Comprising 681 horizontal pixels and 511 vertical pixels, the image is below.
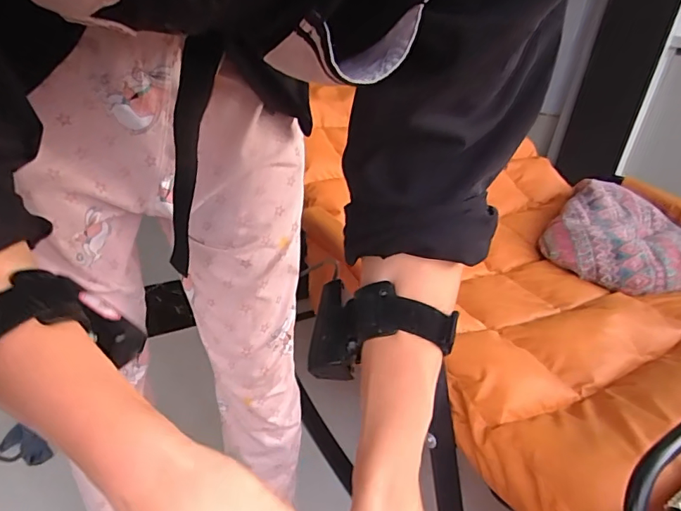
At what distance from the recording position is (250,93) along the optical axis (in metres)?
0.470

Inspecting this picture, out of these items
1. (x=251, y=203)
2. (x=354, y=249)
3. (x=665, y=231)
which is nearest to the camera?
(x=354, y=249)

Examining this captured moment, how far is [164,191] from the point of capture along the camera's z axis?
0.467 m

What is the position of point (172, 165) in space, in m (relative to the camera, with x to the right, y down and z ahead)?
(-0.166, -0.089, 0.450)

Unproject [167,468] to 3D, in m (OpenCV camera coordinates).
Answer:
(-0.077, 0.094, 0.202)

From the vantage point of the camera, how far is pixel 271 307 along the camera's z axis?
1.781ft

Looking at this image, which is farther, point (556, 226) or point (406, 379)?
point (556, 226)

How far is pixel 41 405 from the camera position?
19.9cm

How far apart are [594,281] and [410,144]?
2.647ft

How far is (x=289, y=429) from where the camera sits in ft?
2.034

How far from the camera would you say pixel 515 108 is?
287mm

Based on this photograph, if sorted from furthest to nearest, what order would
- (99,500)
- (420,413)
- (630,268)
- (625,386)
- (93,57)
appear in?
(630,268), (625,386), (99,500), (93,57), (420,413)

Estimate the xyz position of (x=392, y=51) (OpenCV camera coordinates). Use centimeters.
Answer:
(2.9, -11.6, 26.8)

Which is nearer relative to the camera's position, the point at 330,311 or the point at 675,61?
the point at 330,311

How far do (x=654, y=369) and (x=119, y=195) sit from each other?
790 millimetres

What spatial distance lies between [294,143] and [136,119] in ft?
0.573

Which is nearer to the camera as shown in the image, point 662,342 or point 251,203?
point 251,203

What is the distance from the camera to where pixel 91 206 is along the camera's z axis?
462 millimetres

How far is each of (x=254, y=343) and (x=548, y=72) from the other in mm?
401

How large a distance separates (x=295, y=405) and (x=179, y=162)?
1.214ft

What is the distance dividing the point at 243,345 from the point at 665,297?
0.835 metres

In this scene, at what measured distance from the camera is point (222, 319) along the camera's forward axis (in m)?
0.539

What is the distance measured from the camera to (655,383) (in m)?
0.690
